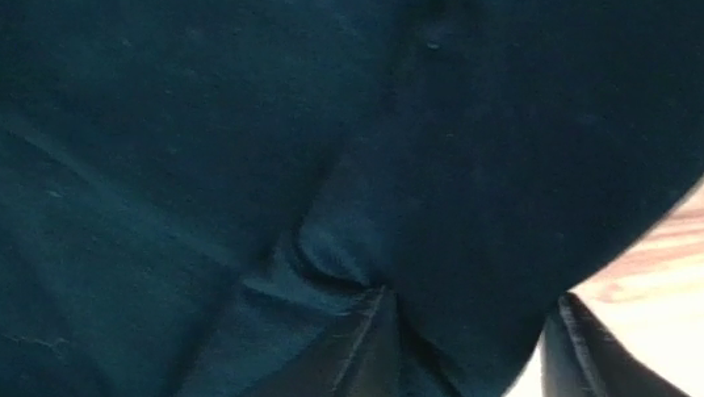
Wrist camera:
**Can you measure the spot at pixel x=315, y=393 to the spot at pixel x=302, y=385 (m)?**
I get 0.003 meters.

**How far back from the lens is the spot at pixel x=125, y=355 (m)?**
Depth: 0.195 meters.

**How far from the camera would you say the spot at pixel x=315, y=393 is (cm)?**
Close to 9.9 centimeters.

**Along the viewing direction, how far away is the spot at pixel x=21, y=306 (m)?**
The depth is 0.197 meters.

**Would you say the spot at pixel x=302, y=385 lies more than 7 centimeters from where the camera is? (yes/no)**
yes

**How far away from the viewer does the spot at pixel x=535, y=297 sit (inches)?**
It's about 5.8 inches away.

